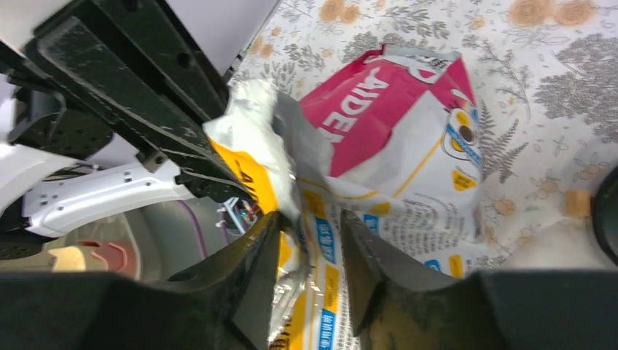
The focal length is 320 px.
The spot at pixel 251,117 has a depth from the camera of one hundred twenty-six millimetres.
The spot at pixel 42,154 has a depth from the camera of two hundred seventy-five millimetres.
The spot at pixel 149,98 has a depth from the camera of one hundred fifty-six millimetres.
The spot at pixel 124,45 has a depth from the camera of one hundred fifty-three millimetres.
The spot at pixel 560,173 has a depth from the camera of three hundred eight millimetres.
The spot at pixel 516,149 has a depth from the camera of three hundred thirty-three millimetres.
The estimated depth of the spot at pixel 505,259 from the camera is three hundred twenty-two millimetres.
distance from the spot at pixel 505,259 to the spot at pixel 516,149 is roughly one hundred sixteen millimetres
